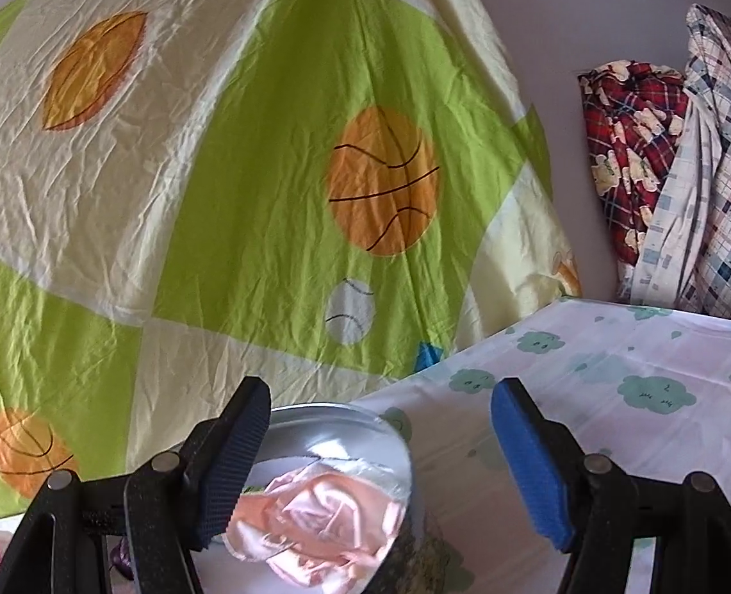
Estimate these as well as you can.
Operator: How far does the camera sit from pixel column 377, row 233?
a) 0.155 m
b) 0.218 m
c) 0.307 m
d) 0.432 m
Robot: d
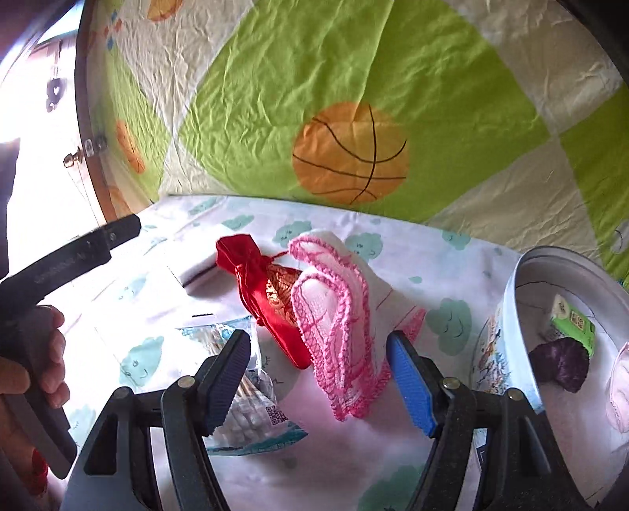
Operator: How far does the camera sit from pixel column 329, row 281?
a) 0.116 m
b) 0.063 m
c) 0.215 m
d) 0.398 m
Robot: a
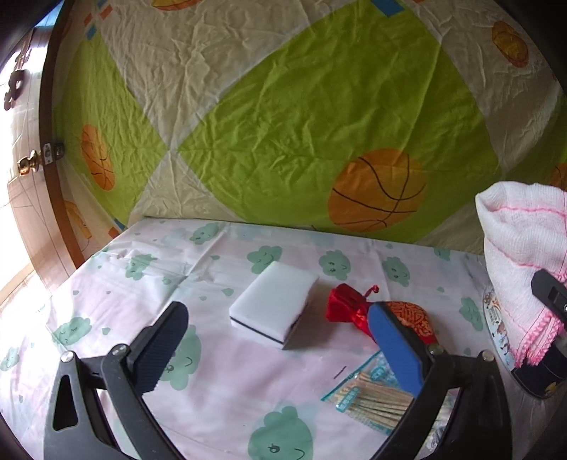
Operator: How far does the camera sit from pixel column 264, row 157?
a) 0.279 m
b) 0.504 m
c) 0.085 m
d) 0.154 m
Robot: a
